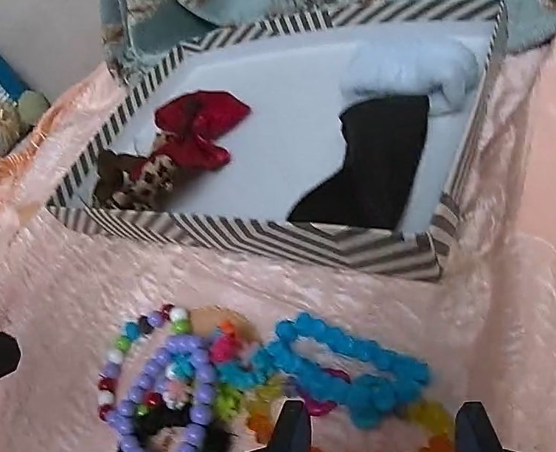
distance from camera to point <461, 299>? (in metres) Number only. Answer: 0.177
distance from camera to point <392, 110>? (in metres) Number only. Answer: 0.236
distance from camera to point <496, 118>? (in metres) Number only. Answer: 0.237
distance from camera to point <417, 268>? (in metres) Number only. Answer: 0.188
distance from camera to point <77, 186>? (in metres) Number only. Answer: 0.384
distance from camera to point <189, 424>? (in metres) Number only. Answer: 0.176
